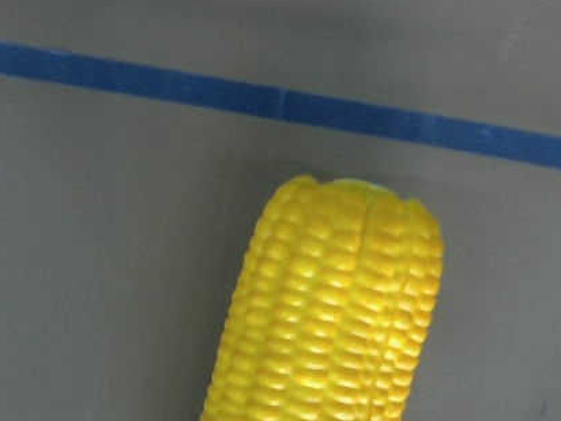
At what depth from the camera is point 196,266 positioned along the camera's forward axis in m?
0.189

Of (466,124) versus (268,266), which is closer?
(268,266)

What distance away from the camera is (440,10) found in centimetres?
20.2

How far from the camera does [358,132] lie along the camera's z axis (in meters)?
0.197

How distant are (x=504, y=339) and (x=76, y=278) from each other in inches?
5.19

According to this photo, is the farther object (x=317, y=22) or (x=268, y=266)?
(x=317, y=22)

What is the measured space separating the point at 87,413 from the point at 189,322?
0.041 metres

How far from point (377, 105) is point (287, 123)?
0.028 meters

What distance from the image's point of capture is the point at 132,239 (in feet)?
0.616

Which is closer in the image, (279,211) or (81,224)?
(279,211)

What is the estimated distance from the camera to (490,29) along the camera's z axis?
0.666 ft

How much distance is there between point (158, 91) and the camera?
0.192 metres

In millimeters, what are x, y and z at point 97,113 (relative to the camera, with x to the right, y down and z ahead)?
(-55, -29, 189)

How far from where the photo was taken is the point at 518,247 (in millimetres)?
199

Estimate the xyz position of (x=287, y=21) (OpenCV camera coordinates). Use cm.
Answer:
(0.2, -5.8, 19.7)

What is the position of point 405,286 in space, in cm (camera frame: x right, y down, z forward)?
(2.9, 1.8, 15.0)

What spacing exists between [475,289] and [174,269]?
0.092 meters

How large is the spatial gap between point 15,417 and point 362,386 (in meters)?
0.106

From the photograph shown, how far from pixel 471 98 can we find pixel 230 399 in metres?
0.118

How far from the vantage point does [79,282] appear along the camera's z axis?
18.5 cm

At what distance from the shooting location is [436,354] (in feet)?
0.637
